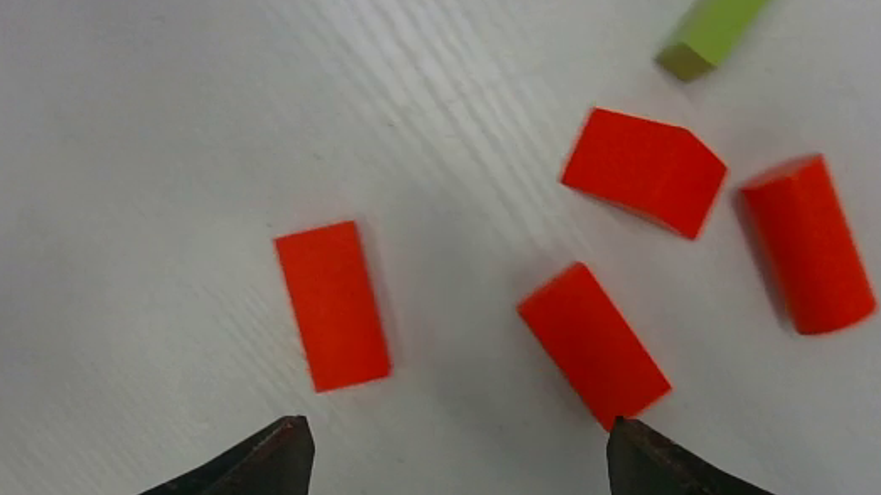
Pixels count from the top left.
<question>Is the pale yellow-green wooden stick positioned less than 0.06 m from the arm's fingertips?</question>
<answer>no</answer>
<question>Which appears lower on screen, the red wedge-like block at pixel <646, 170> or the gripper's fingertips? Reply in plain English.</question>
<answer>In the camera image, the gripper's fingertips appear lower than the red wedge-like block at pixel <646, 170>.</answer>
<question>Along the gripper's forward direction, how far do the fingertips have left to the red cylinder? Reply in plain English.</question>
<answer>Around 0.064 m to go.</answer>
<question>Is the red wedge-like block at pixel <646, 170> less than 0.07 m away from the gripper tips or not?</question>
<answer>no</answer>
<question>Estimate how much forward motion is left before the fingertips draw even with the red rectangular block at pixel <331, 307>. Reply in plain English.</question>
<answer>0.059 m more.</answer>
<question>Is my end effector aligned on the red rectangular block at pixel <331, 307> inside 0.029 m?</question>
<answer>no</answer>
